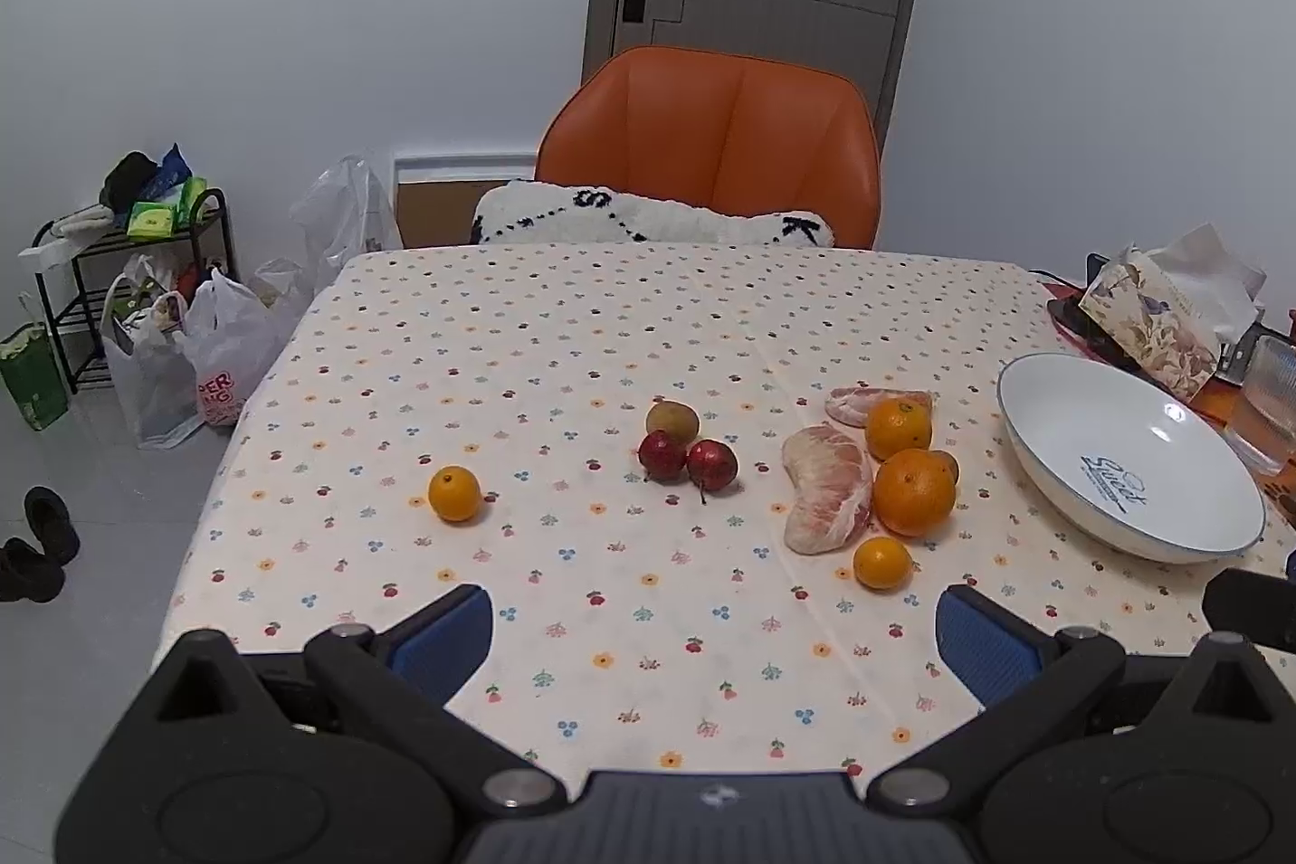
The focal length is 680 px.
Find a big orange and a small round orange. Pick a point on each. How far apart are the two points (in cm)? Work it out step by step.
Big orange: pixel (912, 481), depth ≈ 31.7 cm
Small round orange: pixel (454, 494), depth ≈ 28.8 cm
Difference across the image ≈ 21.3 cm
Depth difference = 31.7 − 28.8 = 2.9 cm
Total distance = √(difference across the image² + depth difference²) = √(21.3² + 2.9²) = 21.5 cm
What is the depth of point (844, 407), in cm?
40.2
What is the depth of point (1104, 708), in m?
0.079
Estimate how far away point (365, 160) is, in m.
1.369
